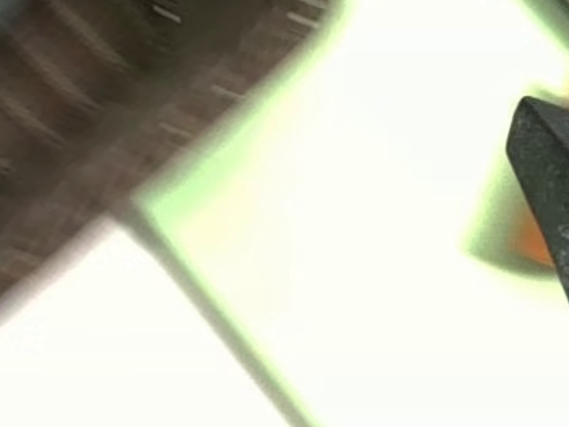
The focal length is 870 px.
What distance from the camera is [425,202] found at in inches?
15.54

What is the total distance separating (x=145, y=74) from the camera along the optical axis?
35.2 cm

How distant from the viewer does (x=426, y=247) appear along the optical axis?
0.39 m

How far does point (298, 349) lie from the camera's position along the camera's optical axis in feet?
1.20

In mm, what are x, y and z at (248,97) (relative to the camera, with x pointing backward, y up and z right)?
(-279, 37, -12)

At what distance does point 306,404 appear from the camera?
1.192 feet

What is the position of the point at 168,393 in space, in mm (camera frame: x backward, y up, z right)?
(-352, -72, -47)

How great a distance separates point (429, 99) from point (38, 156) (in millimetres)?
176

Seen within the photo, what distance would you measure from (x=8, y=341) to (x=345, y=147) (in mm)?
165

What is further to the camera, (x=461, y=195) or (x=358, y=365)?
(x=461, y=195)

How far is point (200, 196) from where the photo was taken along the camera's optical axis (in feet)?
1.21

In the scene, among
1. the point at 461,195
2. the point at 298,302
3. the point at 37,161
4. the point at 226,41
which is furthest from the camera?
the point at 461,195

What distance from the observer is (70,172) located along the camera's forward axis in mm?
269

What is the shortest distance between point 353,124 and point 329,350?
98mm

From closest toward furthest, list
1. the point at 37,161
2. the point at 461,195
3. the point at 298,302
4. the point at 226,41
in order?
the point at 226,41 < the point at 37,161 < the point at 298,302 < the point at 461,195

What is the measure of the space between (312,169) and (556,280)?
0.12 m

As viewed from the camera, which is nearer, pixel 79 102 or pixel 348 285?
pixel 79 102

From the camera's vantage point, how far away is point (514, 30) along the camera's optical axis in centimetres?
42.3

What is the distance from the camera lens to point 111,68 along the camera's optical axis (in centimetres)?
36.0

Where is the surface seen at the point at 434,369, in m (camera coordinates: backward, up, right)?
(-0.381, -0.064, 0.059)

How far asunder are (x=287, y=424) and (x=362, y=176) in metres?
0.11

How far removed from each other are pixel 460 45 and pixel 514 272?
105 millimetres
